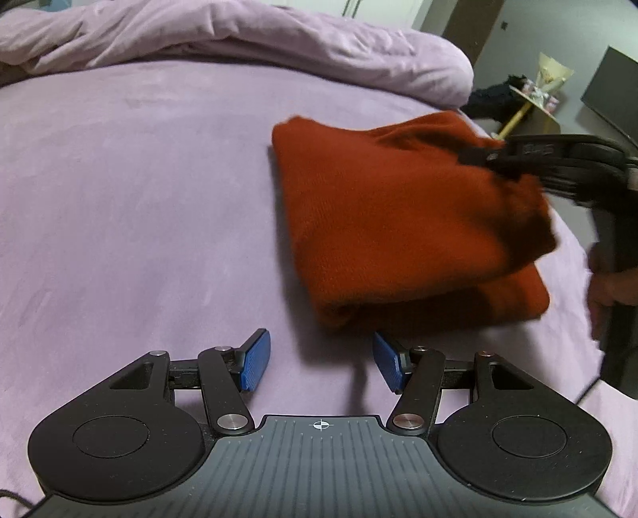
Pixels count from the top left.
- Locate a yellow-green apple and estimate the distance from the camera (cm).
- No yellow-green apple visible.
